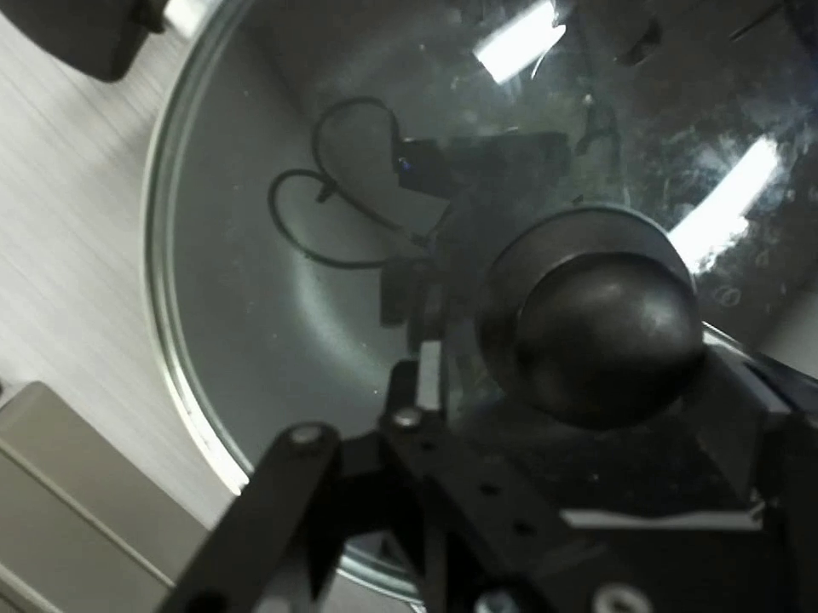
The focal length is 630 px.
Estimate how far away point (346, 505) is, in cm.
11.2
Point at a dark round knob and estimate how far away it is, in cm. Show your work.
Location: (610, 333)
Endpoints: (514, 346), (701, 334)
Size in the image = sqrt((701 - 514)^2 + (346 - 334)^2) = 187 px
Physical size: about 4.6 cm
Depth = focal length * physical size / size in the image = 630 * 4.6 / 187 = 15.5 cm
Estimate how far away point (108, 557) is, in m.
0.28
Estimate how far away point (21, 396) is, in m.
0.30
